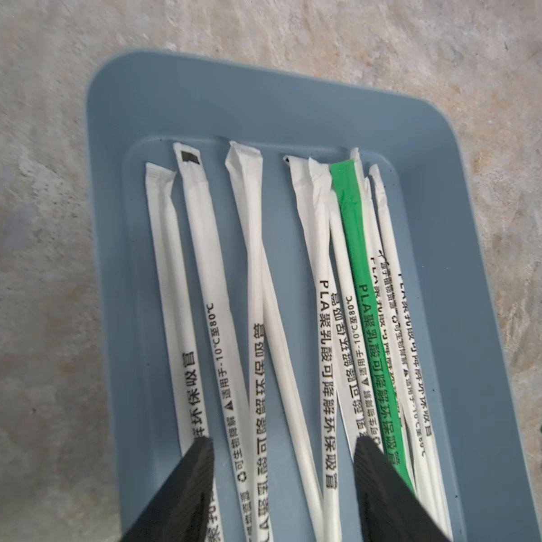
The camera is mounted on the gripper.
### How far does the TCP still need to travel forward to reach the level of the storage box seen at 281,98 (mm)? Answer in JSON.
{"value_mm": 98}

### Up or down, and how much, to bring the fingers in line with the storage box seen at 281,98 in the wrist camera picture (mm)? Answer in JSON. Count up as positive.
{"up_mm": 92}

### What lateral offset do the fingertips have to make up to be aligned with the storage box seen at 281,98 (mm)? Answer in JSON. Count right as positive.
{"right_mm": -3}

